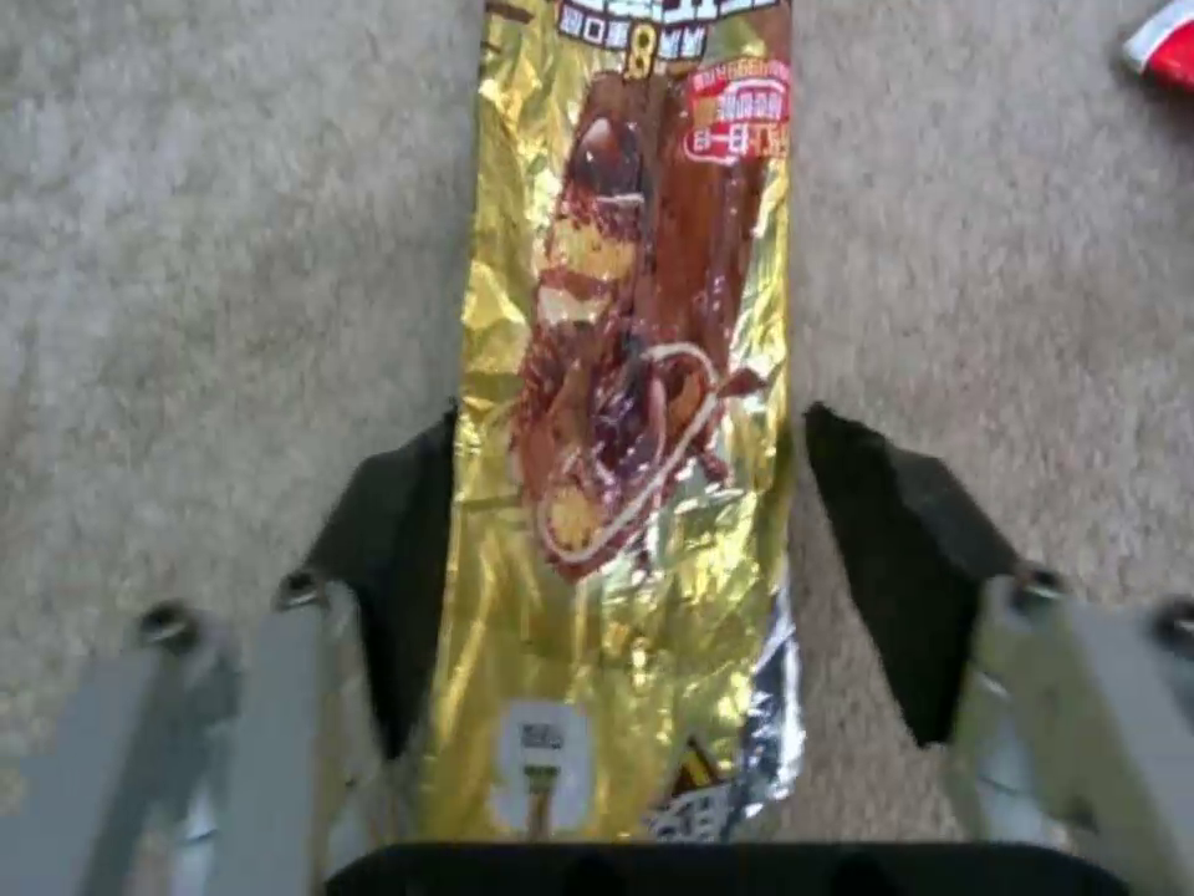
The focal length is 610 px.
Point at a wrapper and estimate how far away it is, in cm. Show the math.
Pixel: (621, 434)
Edges: (459, 420), (791, 420)
Apparent size = 791 - 459 = 332 px
True size ~ 6.5 cm
Depth = focal length * true size / apparent size = 610 * 6.5 / 332 = 11.9 cm
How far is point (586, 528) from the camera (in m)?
0.111
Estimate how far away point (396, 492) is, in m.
0.097
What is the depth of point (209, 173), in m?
0.133
